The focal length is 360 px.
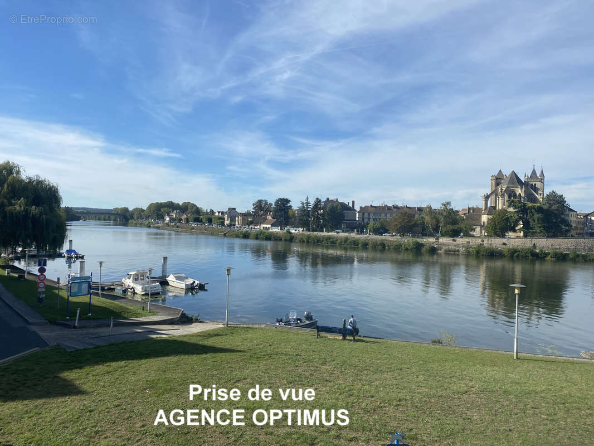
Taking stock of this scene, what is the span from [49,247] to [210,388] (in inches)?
1676

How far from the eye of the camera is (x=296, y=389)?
10234 millimetres

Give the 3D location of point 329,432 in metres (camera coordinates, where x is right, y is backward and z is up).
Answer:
(0.71, -7.83, -4.63)

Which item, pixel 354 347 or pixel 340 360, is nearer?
pixel 340 360

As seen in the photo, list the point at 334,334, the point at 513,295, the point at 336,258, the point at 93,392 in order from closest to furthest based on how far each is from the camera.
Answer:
the point at 93,392, the point at 334,334, the point at 513,295, the point at 336,258

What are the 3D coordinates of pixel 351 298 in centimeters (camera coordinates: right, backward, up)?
(605, -3916, -832)

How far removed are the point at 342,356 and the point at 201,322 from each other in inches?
476

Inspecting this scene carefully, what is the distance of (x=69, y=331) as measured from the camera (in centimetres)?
1695

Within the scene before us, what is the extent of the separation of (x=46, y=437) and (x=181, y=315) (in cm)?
1741

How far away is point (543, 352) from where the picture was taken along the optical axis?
23.5 m

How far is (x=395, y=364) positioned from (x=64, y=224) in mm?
44581

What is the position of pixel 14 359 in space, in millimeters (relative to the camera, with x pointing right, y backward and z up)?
(-9535, -11977, -4612)

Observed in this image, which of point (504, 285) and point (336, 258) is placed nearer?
point (504, 285)

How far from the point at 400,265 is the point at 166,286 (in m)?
45.2

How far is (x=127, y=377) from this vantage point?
34.4ft

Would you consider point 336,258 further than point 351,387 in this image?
Yes

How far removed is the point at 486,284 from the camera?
166ft

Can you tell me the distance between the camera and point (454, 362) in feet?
47.5

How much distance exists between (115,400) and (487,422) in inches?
363

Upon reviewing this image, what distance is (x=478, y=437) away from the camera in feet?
25.7

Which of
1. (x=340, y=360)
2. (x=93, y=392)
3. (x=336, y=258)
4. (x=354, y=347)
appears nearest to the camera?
(x=93, y=392)

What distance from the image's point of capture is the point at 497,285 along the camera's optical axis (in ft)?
163

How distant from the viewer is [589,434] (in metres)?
8.19
